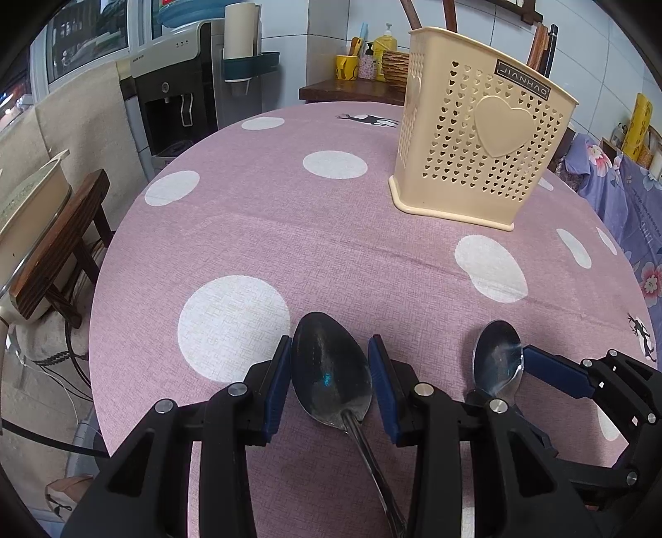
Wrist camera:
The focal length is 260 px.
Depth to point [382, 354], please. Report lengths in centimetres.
10 cm.
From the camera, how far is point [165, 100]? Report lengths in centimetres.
Close to 50 cm.
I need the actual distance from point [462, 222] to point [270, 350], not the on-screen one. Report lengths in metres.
That's roughly 0.19 m.
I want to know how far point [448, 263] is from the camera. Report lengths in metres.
Depth: 0.17 m.
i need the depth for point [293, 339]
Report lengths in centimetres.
Maybe 11 cm.
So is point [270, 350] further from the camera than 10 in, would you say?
no
